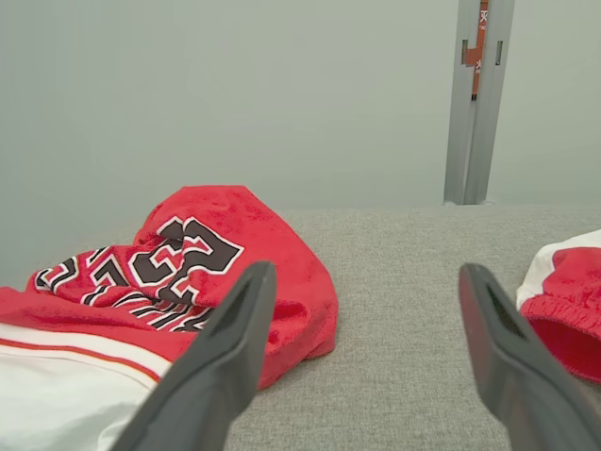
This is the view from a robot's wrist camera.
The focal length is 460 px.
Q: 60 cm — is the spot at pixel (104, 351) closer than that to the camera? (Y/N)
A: Y
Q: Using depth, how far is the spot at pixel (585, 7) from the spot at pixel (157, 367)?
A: roughly 73.4 cm
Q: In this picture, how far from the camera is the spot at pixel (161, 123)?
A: roughly 75.4 cm
